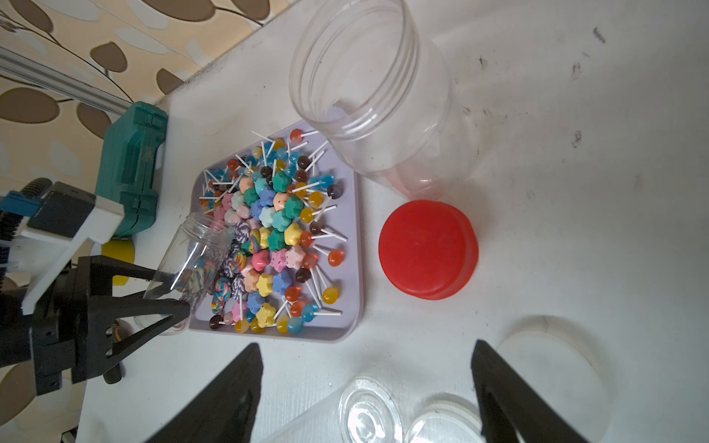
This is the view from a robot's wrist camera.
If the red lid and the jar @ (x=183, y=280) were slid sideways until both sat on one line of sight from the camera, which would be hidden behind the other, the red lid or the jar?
the jar
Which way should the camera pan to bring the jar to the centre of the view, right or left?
left
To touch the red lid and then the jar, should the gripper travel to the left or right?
left
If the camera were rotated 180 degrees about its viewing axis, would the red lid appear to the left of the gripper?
yes
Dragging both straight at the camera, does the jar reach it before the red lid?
no
